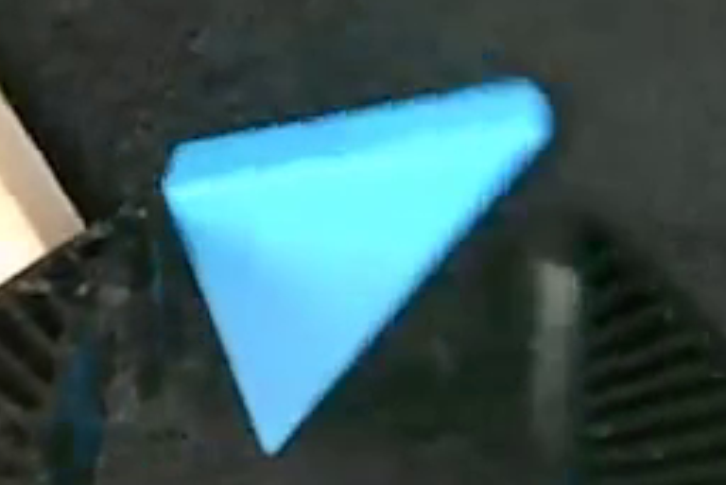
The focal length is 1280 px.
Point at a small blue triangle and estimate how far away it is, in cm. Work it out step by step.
Pixel: (316, 225)
Endpoints: (245, 131), (419, 285)
Apparent size = sqrt((419 - 245)^2 + (285 - 131)^2) = 232 px
True size: about 2.3 cm
Distance from the camera = focal length * true size / apparent size = 1280 * 2.3 / 232 = 12.7 cm
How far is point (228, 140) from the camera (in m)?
0.12
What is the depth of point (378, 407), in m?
0.14
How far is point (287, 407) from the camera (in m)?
0.13
